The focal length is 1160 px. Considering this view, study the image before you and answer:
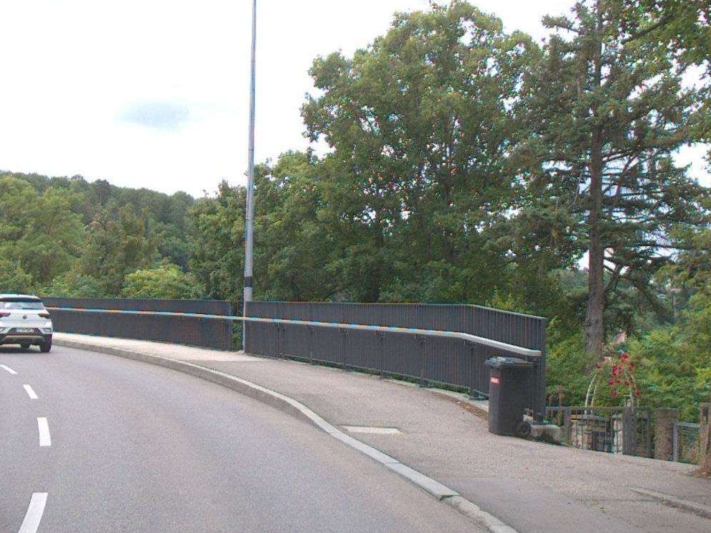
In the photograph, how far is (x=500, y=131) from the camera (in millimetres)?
31234

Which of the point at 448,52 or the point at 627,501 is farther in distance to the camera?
the point at 448,52

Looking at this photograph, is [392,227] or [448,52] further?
[392,227]

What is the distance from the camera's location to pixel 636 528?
7929mm

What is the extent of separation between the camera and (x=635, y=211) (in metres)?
28.3

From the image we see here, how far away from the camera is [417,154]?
96.8 feet

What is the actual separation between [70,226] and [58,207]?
134cm

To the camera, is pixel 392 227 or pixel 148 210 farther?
pixel 148 210

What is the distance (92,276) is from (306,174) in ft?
67.9

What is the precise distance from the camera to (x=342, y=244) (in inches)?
1263

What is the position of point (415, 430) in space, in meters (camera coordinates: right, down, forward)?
(0.75, 1.97, 14.55)

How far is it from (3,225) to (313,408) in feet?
177

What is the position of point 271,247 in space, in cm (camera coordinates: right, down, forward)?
(-257, -56, 3540)

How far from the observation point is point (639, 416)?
71.8 ft

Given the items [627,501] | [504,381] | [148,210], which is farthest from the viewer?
[148,210]

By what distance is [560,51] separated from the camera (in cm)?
2594

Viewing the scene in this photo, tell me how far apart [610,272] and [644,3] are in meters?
18.1

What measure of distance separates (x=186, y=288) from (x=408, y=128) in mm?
12605

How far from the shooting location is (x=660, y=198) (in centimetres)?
2641

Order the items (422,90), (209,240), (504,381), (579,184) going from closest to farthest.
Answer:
1. (504,381)
2. (579,184)
3. (422,90)
4. (209,240)

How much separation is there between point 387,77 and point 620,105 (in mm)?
6591

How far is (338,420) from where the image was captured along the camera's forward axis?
48.7ft

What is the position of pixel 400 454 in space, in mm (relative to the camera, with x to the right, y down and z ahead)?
(458, 1828, 11818)
